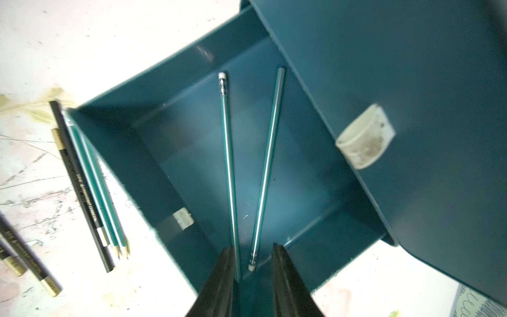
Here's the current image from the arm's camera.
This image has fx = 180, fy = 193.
> What is the depth gap between the gripper fingertips and the teal pencil at (94, 166), along the approach direction only? Tell me briefly.
12.6 centimetres or so.
> What is the depth gap between the gripper fingertips and the plain black pencil at (60, 133), along the approach direction only? Tell me briefly.
13.7 centimetres or so.
> Give the horizontal offset in the image from the fingertips to the teal pencil at (94, 166). Answer in a sentence.
It's 19.6 centimetres left.
> Please give the horizontal and the vertical move that line up the jaws with the plain black pencil at (60, 133). Answer in a sentence.
Slide 23.2 centimetres left and 1.4 centimetres up.
